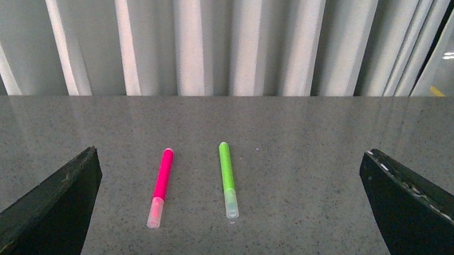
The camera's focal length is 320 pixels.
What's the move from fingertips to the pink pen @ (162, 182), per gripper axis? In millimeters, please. 60 to the left / 267 down / 241 forward
